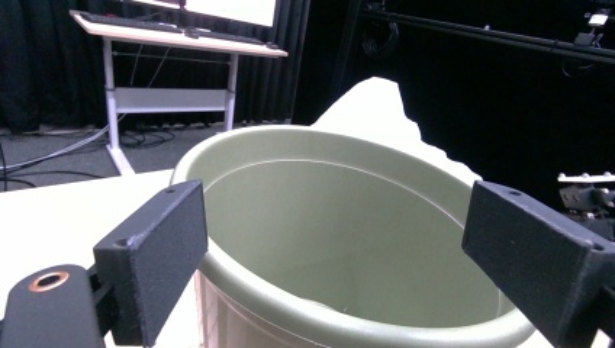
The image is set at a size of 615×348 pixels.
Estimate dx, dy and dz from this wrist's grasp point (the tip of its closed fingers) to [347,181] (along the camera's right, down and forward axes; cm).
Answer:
(2.5, -0.1, 15.8)

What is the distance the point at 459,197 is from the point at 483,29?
1.36m

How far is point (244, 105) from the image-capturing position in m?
2.59

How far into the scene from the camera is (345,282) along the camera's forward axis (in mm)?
279

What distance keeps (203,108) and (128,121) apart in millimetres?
555

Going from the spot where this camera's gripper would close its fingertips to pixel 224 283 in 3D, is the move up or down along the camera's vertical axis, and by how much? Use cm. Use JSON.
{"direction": "down", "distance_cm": 3.4}

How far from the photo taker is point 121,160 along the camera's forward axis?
178.1 cm

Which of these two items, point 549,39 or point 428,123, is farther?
point 428,123

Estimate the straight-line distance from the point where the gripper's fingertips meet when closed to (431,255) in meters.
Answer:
0.15

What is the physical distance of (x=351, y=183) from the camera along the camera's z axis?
0.891 ft

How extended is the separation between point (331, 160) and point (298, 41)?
2.46 metres

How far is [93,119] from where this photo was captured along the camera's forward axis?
207.2 cm

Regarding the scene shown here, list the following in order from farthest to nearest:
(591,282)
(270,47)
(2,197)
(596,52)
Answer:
1. (270,47)
2. (596,52)
3. (2,197)
4. (591,282)

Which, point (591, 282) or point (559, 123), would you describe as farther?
point (559, 123)

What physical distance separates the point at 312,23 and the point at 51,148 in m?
1.67

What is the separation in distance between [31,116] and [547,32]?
2.62m

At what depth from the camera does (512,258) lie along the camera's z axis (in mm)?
81

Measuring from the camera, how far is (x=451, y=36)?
1400 mm

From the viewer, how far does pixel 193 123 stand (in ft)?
8.40

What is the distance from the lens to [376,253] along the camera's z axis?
0.27m

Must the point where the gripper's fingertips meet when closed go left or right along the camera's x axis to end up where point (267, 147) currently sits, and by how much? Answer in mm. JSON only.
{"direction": "left", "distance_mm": 41}

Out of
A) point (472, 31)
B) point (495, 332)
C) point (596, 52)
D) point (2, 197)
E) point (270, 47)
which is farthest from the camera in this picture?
point (270, 47)

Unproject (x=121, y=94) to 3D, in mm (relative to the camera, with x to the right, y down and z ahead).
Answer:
(-1088, -463, 1824)

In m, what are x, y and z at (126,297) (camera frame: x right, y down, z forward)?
(-0.035, 0.024, 0.061)

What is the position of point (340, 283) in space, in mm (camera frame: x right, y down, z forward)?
(29, 97, 281)

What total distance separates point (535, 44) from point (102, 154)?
88.65 inches
